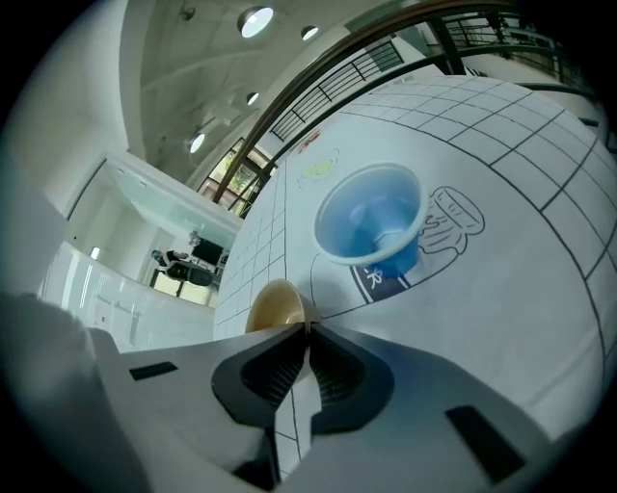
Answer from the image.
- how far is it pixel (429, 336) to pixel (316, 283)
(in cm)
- 14.2 cm
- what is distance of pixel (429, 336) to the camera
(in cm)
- 8.5 cm
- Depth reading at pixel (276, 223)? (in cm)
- 38.7 cm
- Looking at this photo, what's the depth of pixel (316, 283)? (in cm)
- 19.6 cm
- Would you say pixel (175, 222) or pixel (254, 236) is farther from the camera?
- pixel (175, 222)
